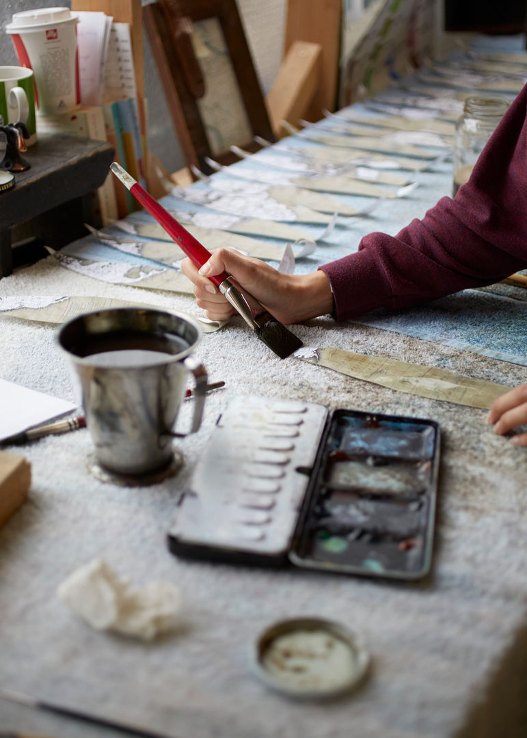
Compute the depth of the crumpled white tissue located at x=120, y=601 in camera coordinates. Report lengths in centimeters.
60.2 centimeters.

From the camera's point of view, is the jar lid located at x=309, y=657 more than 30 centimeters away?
Yes.

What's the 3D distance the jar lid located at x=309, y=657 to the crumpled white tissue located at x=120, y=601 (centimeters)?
10.6 centimeters.

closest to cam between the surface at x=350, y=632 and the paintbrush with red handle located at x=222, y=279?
The surface at x=350, y=632.

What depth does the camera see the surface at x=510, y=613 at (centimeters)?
61.6 centimeters.

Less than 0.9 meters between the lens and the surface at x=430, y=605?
Yes.

